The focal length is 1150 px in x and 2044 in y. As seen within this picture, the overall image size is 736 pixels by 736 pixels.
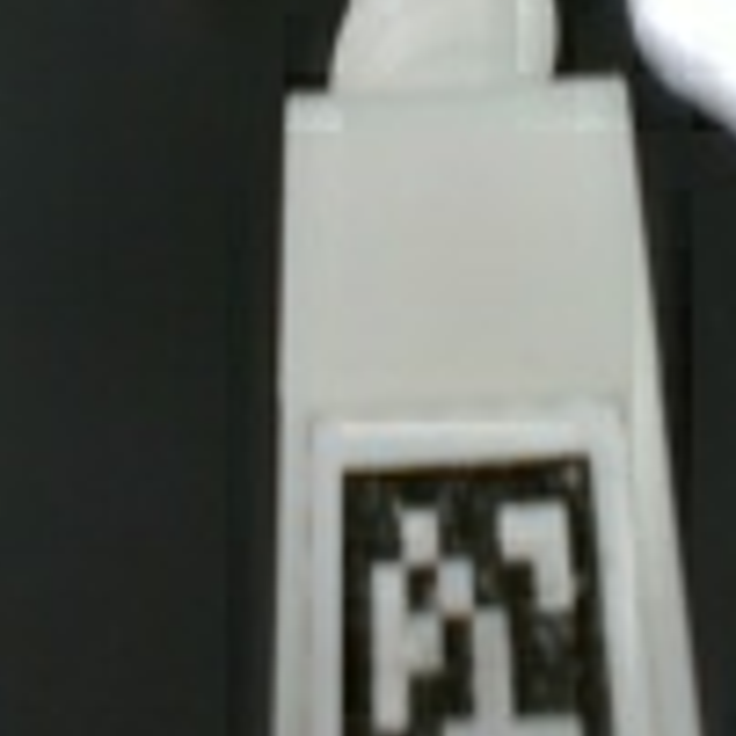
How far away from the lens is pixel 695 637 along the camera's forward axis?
0.24 meters

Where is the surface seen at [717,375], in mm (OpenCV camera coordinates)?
(77, 1, 251)

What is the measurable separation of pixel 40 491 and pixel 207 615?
0.04m

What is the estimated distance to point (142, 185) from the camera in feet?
0.90

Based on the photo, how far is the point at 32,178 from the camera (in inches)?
10.85

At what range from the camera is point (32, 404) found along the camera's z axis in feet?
0.87

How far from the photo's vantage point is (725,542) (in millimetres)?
244

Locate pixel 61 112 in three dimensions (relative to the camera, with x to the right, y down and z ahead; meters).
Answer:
(-0.073, -0.035, 0.278)

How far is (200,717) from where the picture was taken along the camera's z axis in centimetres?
24.8

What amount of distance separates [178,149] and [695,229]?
0.12m

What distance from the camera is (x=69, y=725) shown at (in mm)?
251

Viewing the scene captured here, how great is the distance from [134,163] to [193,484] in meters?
0.05

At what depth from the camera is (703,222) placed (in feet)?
0.85

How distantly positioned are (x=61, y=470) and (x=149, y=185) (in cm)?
4.2

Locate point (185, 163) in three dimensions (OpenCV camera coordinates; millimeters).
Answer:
(-43, -27, 273)

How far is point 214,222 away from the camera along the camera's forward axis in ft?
0.88
